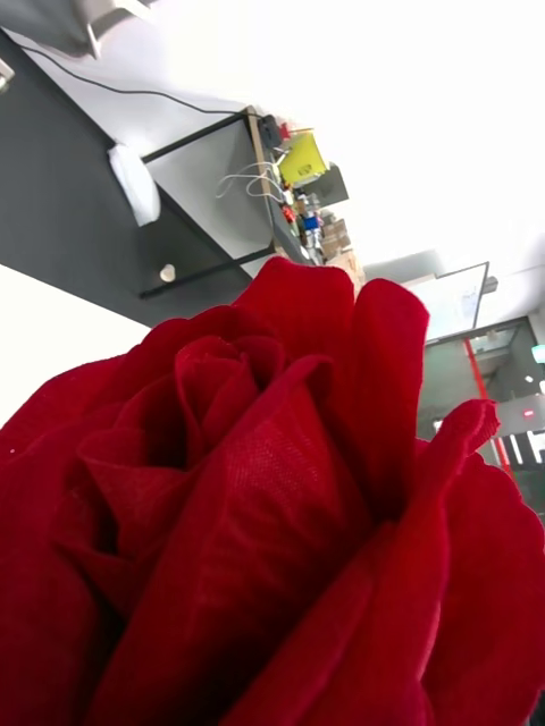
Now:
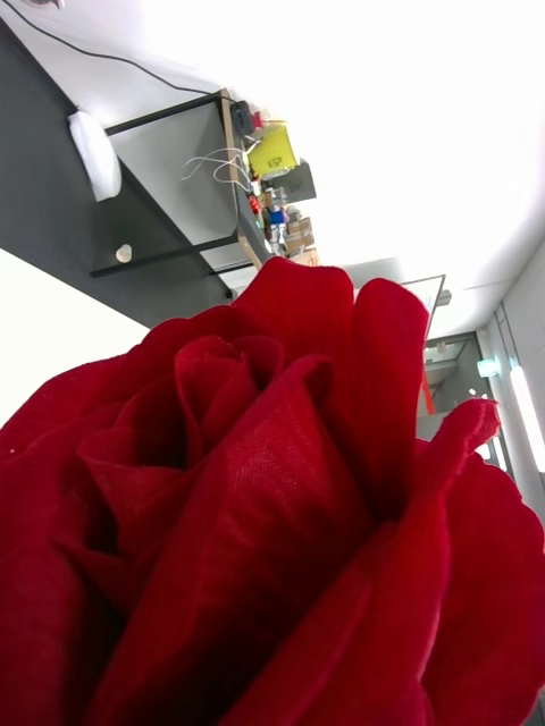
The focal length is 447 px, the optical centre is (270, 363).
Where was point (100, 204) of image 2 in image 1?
[142, 229]
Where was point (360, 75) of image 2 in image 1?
[382, 75]
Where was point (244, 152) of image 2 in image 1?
[274, 164]
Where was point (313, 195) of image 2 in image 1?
[346, 197]
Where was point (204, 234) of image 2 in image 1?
[243, 247]
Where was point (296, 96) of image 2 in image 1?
[321, 104]
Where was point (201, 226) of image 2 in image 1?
[239, 240]
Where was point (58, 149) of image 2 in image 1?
[101, 183]
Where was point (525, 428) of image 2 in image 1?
out of view
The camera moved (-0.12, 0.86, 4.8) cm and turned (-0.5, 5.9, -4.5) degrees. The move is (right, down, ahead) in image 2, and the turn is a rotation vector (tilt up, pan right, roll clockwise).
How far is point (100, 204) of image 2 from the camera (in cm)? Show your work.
In image 1: (142, 229)
Lens distortion: small
With the camera's turn undone = (142, 229) rotated by (0.5, -5.9, 4.5) degrees = (102, 208)
Disparity in y = 208 - 204 = 4 px, too small to triangulate
Depth ≈ 210.2 cm
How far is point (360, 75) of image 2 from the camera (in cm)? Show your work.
In image 1: (382, 75)
Lens distortion: too large to triangulate
Depth ≈ 195.5 cm
